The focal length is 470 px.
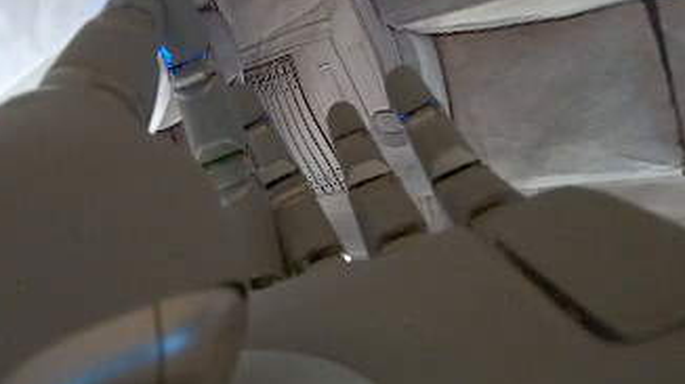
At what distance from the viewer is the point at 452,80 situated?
0.485 m

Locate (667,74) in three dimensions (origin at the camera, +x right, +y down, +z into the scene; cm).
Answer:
(24.5, -8.7, 42.2)

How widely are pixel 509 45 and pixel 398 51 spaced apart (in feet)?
0.317

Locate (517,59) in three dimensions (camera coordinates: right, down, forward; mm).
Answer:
(151, -111, 454)

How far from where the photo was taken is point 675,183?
1.508 ft

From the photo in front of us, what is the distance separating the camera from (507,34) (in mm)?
444

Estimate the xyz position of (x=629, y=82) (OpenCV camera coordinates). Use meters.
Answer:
(0.225, -0.084, 0.434)

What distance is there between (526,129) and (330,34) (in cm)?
20.5

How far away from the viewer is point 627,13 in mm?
406

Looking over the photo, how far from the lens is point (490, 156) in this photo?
0.513 metres

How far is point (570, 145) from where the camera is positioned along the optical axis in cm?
47.7

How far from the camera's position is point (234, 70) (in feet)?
1.928

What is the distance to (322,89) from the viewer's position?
0.534 m

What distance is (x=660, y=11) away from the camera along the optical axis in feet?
1.301
